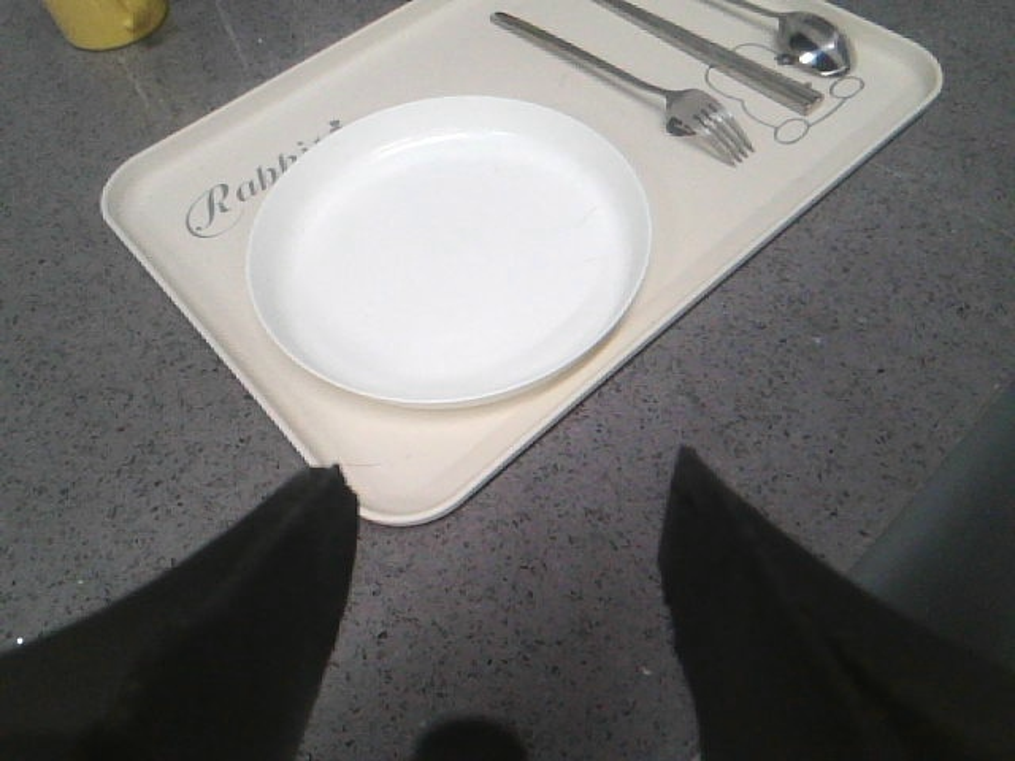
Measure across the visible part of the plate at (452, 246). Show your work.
Physical span: about 18.2 cm
Edges: (248, 251), (649, 251)
Apparent span = 649 - 248 = 401 px
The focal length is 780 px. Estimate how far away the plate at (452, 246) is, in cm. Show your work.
Distance from the camera = focal length * physical span / apparent span = 780 * 18.2 / 401 = 35.4 cm
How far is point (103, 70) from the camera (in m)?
0.48
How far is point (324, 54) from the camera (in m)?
0.45
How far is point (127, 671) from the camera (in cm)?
6.6
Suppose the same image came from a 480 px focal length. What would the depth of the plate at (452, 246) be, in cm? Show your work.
Distance from the camera = focal length * physical span / apparent span = 480 * 18.2 / 401 = 21.8 cm
